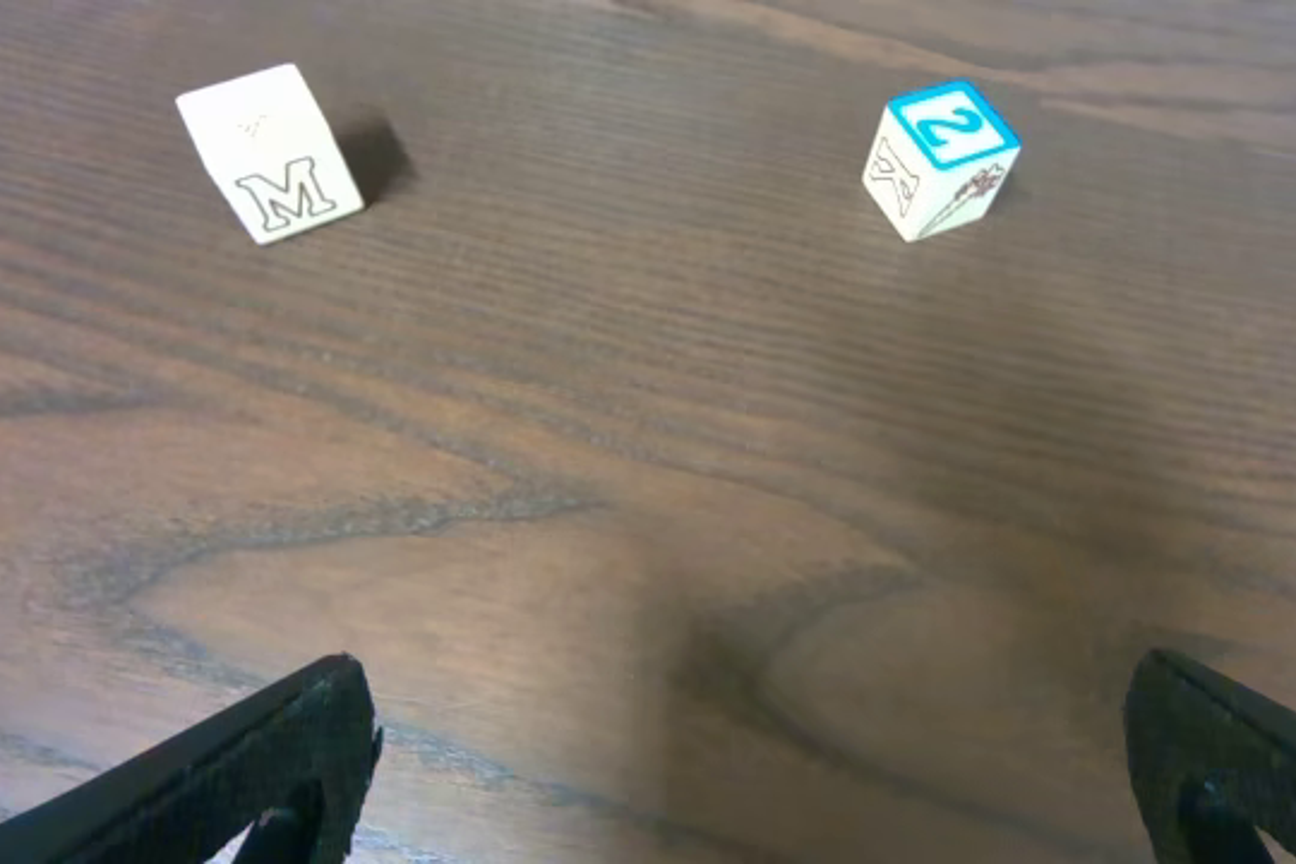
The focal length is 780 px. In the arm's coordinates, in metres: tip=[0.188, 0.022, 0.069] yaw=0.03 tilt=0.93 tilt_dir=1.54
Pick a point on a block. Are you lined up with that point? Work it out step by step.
Block: pixel (944, 145)
Going straight down, the gripper lands at: (704, 772)
Gap right in the picture ~ 0.061 m
Gap up in the picture ~ 0.157 m
Picture right, in the arm's axes = (cos(yaw), sin(yaw)) = (cos(0.03), sin(0.03)) = (1.000, 0.030)
Picture up, in the arm's axes = (-sin(yaw), cos(yaw)) = (-0.030, 1.000)
Move = gap right * picture right + gap up * picture up = 0.061 * (1.000, 0.030) + 0.157 * (-0.030, 1.000) = (0.056, 0.159) m
Target = tip + move = (0.188, 0.022) + (0.056, 0.159) = (0.244, 0.181) m
Length of the move = sqrt(0.056**2 + 0.159**2) = 0.169 m
Lined up (within 0.02 m)? 0.169 >= 0.02, so no
